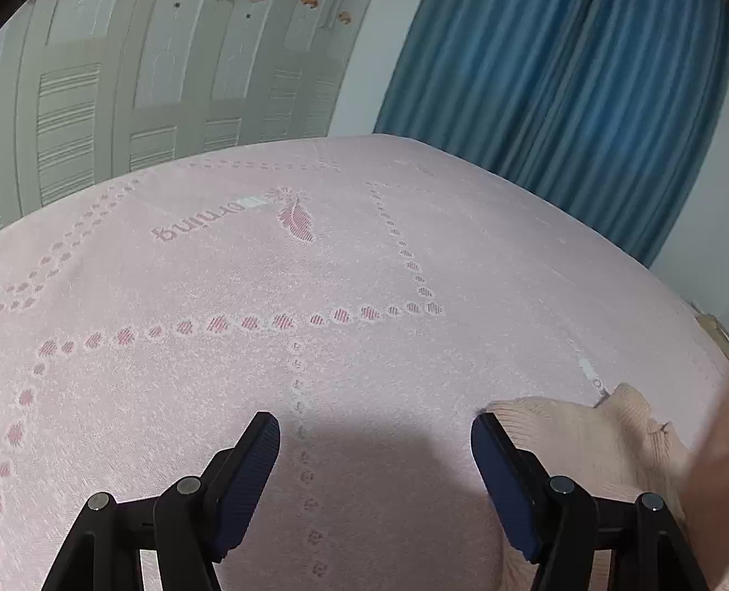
Q: Need the closer of point (476,470) and point (574,263) to the camera.
A: That would be point (476,470).
Q: Who is nearer to the camera, point (390,536) or point (394,214)?
A: Point (390,536) is closer.
Q: what is distance of point (86,361) to the camera
A: The camera is 0.165 m from point (86,361).
Q: From the camera, how far is point (403,434)?
A: 0.196 m or so.
